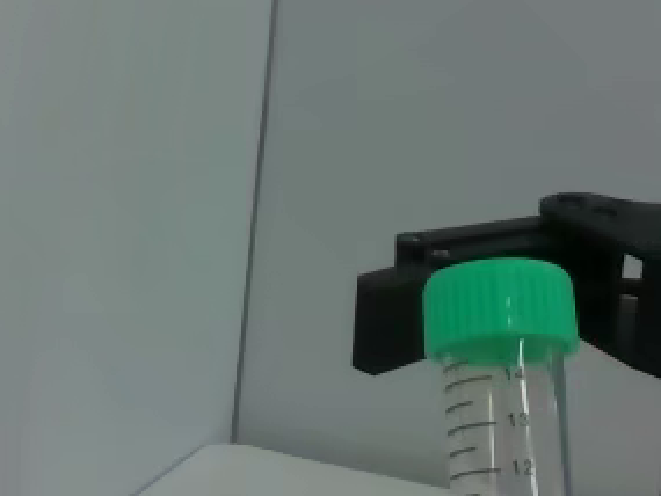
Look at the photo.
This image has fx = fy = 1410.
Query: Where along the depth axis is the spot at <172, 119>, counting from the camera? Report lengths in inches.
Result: 28.5 inches, roughly.
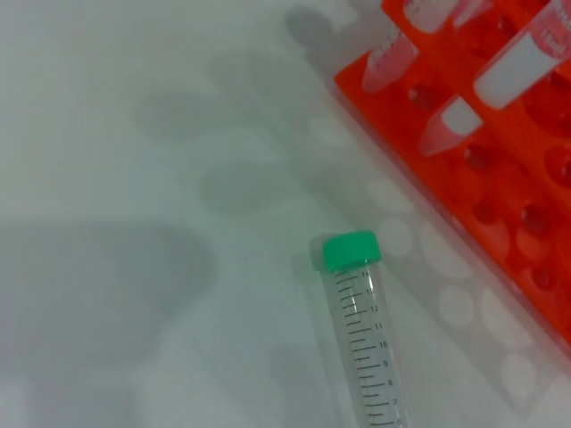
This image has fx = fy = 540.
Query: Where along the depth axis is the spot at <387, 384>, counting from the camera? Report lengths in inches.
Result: 7.2 inches, roughly.
